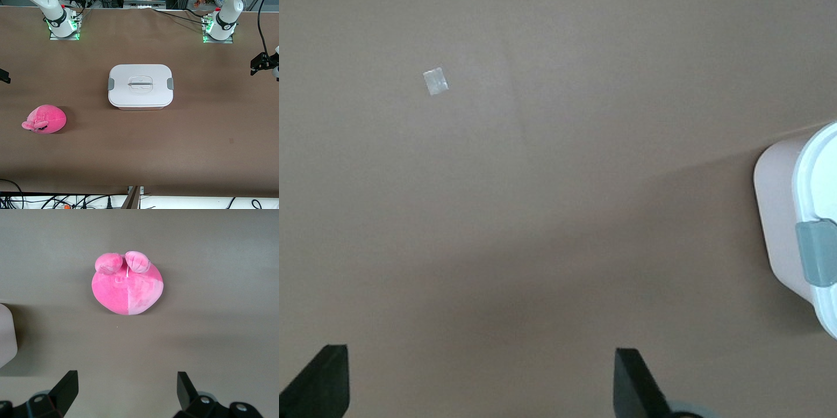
<question>With 60 cm more along my pointing direction, would I still be short of the box @ (833, 241)?</question>
<answer>no</answer>
<question>For the next grasp on the box @ (833, 241), shift left or shift right?</question>
<answer>right</answer>
